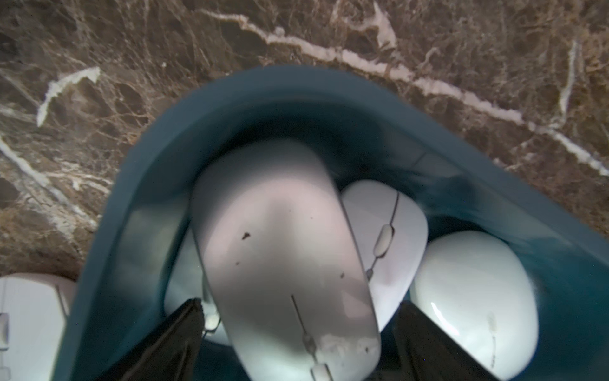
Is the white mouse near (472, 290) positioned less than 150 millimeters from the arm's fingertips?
Yes.

